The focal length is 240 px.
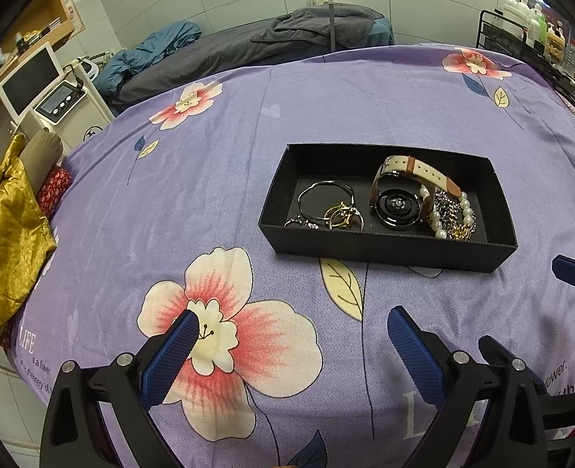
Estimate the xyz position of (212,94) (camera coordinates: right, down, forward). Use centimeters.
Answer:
(-15.5, -28.8, 40.8)

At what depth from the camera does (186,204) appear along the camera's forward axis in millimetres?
254

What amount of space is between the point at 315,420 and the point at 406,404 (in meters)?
0.063

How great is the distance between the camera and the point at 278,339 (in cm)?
16.0

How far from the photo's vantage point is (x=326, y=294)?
0.568 ft

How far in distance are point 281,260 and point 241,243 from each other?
0.043 m

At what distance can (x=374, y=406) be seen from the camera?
0.119 m

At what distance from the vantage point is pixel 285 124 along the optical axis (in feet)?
0.969

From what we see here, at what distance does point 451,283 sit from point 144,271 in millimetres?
287

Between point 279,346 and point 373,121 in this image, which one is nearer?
point 279,346

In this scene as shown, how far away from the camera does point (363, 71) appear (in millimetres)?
336

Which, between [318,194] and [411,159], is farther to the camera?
[318,194]

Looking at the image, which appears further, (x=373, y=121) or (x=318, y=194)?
(x=373, y=121)

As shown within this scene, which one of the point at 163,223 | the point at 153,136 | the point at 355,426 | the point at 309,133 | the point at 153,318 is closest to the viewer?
the point at 355,426

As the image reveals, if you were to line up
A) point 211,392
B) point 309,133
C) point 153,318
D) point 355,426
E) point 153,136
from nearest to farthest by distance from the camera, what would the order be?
point 355,426, point 211,392, point 153,318, point 309,133, point 153,136

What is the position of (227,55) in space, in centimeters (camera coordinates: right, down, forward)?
(-22.3, -65.3, 66.0)

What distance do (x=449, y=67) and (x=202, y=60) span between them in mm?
857

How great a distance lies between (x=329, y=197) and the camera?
0.724ft

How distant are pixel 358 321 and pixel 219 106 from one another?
0.403 m

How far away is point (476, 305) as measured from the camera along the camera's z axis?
13.0 centimetres

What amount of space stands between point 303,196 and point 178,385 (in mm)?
206

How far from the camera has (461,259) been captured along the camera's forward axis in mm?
138

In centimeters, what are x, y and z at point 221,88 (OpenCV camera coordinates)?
(-13.9, -30.3, 41.1)
